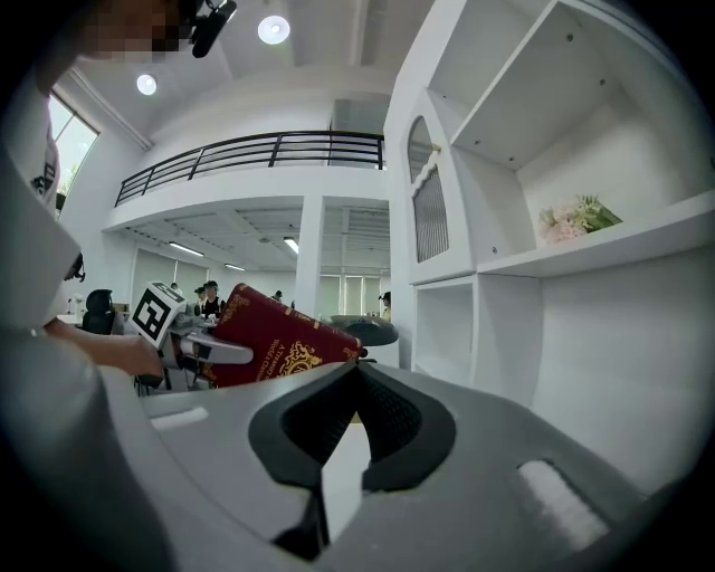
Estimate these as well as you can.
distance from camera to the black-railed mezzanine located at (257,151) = 188.7cm.
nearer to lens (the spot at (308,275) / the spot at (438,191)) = The spot at (438,191).
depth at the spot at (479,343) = 25.6cm.
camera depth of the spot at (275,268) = 521.1cm.
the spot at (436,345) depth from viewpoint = 51.9cm.
